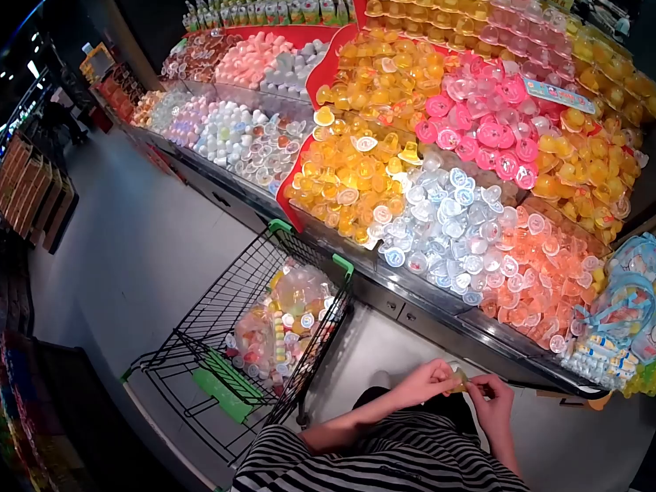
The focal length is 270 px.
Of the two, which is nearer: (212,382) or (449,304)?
(449,304)

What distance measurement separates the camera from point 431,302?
2.566ft

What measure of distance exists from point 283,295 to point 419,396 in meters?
0.765

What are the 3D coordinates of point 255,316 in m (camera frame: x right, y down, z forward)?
(-0.306, 0.288, 1.077)

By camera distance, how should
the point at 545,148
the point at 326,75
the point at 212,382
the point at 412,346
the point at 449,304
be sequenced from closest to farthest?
the point at 545,148
the point at 326,75
the point at 449,304
the point at 212,382
the point at 412,346

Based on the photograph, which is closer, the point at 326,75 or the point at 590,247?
the point at 590,247

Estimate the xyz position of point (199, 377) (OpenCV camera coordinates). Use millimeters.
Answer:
(-504, 485, 855)

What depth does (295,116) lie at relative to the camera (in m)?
0.870

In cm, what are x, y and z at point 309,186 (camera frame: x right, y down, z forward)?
(-5.2, -15.9, 71.4)

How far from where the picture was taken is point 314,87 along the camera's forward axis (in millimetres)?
640

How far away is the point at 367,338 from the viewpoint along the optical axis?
142.3 centimetres

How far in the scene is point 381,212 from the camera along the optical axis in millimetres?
666

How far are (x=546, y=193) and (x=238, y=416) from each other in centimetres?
114.2

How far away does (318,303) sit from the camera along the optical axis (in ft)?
3.513

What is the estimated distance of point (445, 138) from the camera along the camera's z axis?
55.0 centimetres

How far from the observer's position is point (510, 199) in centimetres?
55.9

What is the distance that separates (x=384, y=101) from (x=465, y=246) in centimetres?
41.7

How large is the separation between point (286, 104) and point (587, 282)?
3.504 ft

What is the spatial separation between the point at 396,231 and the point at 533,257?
0.361 meters

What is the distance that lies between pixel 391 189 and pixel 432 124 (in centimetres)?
19.2

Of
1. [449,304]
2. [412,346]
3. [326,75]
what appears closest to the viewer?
[326,75]

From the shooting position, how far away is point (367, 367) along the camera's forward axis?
1.379 meters

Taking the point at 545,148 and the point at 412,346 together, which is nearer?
the point at 545,148
